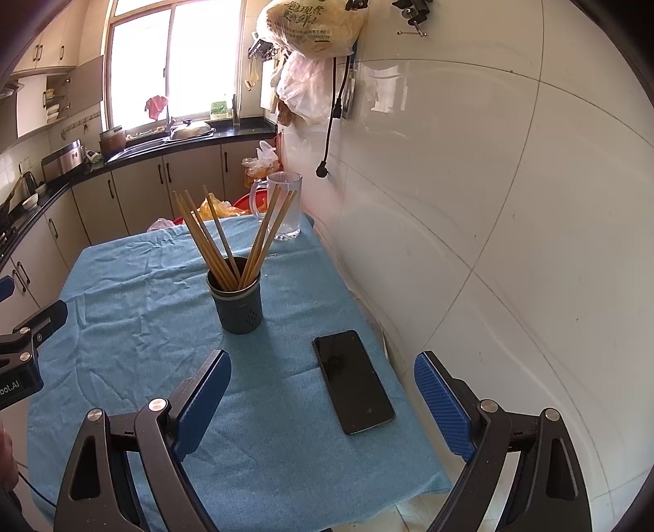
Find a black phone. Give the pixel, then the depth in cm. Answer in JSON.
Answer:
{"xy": [352, 380], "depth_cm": 34.5}

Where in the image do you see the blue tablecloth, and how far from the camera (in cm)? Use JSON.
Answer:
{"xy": [134, 295], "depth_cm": 41.5}

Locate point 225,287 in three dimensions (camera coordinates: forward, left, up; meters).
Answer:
(0.372, 0.152, -0.006)

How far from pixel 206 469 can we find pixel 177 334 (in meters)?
0.230

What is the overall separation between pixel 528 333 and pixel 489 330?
72mm

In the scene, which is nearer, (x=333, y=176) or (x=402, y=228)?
(x=402, y=228)

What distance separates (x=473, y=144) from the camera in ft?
0.883

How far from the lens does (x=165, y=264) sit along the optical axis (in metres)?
0.494

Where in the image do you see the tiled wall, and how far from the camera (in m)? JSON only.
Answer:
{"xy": [490, 204], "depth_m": 0.276}

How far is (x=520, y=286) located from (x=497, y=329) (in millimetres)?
79

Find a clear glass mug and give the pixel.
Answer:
(293, 217)

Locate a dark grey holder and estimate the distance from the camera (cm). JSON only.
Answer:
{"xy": [240, 305], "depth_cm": 34.6}

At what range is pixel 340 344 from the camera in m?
0.390

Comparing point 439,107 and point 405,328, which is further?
point 405,328

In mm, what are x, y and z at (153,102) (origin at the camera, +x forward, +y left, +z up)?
(1078, 1144, 1225)

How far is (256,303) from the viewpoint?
1.220ft

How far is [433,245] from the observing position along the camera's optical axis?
405mm

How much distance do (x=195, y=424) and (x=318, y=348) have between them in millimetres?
316

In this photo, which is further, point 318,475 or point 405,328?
point 405,328

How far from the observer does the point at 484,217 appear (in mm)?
293

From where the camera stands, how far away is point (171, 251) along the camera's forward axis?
528mm

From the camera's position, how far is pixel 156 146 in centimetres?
114.0
